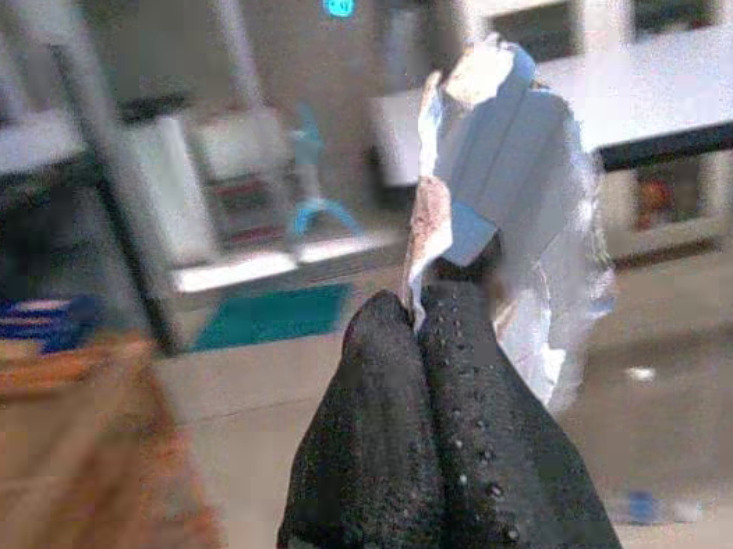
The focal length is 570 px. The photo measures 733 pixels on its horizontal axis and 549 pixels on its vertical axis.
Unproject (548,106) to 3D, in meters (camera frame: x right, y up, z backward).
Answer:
(0.036, 0.033, -0.111)

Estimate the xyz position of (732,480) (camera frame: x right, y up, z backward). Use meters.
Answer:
(0.609, -0.343, -0.940)

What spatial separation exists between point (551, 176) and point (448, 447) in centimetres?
7.4

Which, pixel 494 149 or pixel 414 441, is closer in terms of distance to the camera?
pixel 414 441

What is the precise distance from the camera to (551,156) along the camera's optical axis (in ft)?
0.380

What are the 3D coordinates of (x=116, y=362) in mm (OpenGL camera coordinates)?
(-386, -136, -870)

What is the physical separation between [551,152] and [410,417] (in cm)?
7.4

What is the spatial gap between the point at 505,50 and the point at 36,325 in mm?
1108

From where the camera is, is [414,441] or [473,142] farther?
[473,142]

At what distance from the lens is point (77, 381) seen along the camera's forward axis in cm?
84.4

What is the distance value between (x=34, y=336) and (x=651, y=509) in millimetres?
1089

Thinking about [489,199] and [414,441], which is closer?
[414,441]

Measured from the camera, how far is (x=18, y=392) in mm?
834

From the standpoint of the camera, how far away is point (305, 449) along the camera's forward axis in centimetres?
7.3

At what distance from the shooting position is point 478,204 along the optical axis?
0.428 feet

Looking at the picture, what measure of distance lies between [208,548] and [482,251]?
1.071m

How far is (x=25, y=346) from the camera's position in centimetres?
97.3

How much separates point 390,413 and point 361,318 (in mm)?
26

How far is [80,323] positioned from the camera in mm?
1089

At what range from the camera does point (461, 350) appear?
0.241 feet

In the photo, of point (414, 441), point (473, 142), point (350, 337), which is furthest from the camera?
point (473, 142)

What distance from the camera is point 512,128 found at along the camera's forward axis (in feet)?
0.369

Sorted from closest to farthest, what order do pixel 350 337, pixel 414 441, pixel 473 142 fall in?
pixel 414 441 → pixel 350 337 → pixel 473 142
